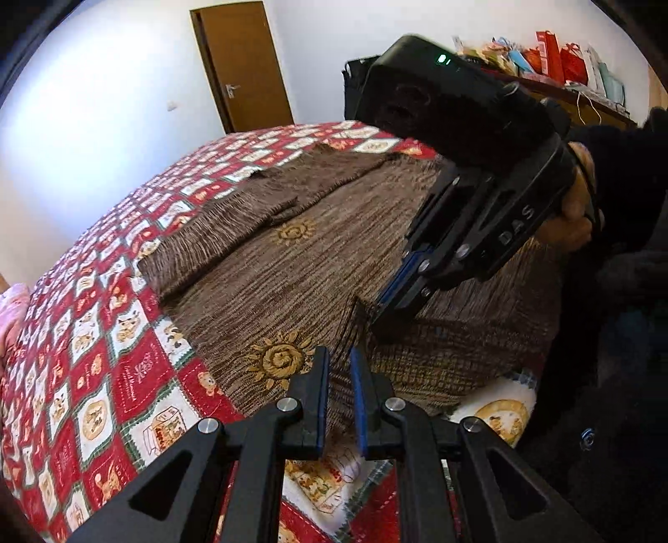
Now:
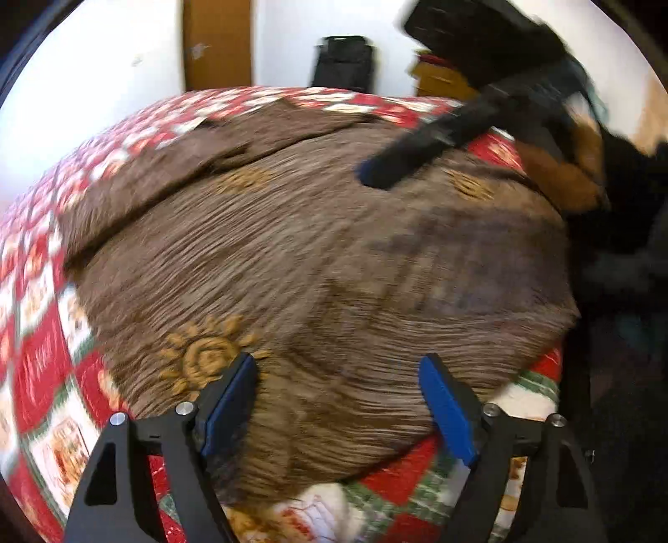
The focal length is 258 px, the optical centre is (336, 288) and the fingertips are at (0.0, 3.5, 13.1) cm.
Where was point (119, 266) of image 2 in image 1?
[209, 303]
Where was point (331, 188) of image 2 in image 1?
[362, 232]
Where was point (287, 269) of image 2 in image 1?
[331, 297]
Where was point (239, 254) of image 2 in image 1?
[298, 289]
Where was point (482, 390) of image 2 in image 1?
[477, 384]
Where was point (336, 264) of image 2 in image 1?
[366, 291]
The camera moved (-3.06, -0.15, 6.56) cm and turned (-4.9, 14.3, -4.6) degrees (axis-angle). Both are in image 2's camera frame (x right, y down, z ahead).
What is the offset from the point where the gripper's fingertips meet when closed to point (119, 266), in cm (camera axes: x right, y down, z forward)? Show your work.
Same point in image 1: (209, 303)
Lens distortion: too large to triangulate
Depth by eye ≈ 13.6 cm
Right of the camera ≈ -15.7 cm
Down from the camera ≈ -1.6 cm
From the fingertips = (right, down, depth) − fingertips = (-15.7, -1.6, 13.6) − (0.0, 3.5, 13.1) = (-15.7, -5.1, 0.5) cm
Between the fingers? no
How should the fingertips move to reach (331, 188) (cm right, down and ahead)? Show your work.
Same point in image 1: (362, 232)
Lens distortion: small
Corrected for the turn = (362, 232) rotated by (4.9, -14.3, 4.6) degrees = (303, 208)
Shift in x = 303 − 331 = -28 px
Pixels from centre = 303 − 336 = -33 px
Depth = (focal length × move right − pixels from centre × move ahead) / shift = (258 × (-3.06) − (-33) × 6.56) / (-28) = (-789.48 − (-216.48)) / (-28) = -573 / (-28) = 20.5 cm
Right of the camera ≈ -0.5 cm
Down from the camera ≈ -8.4 cm
From the fingertips = (right, down, depth) − fingertips = (-0.5, -8.4, 20.5) − (0.0, 3.5, 13.1) = (-0.5, -11.9, 7.4) cm
Between the fingers? no
